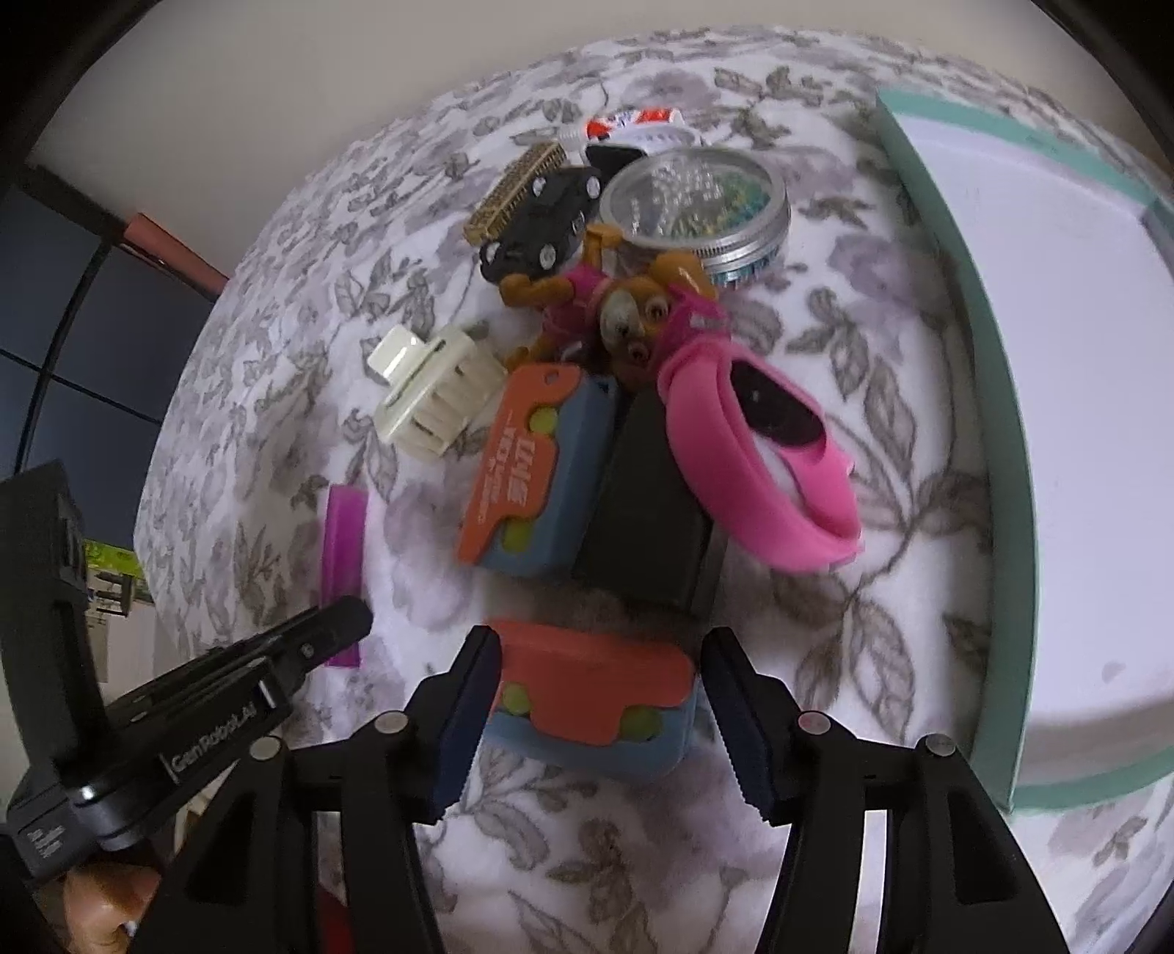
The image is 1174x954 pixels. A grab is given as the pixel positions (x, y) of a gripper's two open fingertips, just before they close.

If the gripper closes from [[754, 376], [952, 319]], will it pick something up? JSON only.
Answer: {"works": false, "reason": "finger_hits_object"}

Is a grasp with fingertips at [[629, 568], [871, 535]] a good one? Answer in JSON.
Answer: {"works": false, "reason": "slips"}

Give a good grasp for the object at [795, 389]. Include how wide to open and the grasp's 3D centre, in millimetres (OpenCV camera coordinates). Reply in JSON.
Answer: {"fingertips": [[624, 485], [882, 436]], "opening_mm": 70, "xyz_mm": [40, -15, 109]}

